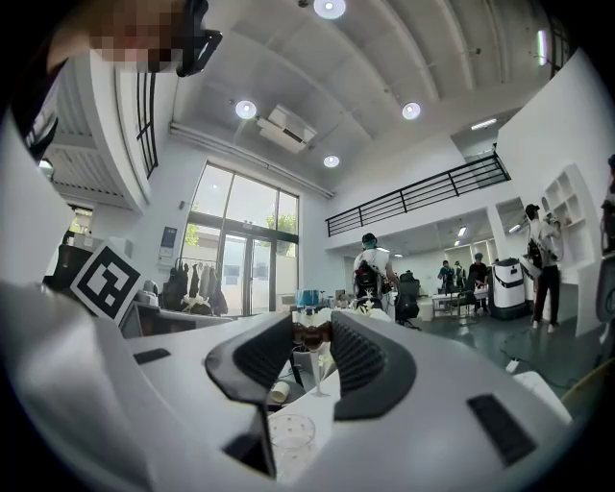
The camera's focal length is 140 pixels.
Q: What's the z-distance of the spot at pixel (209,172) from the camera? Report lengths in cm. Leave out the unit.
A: 351
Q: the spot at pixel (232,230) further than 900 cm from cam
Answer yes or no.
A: No.
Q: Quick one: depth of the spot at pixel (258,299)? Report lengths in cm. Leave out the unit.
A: 388
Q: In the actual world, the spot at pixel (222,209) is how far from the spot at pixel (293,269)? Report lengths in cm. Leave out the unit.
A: 288
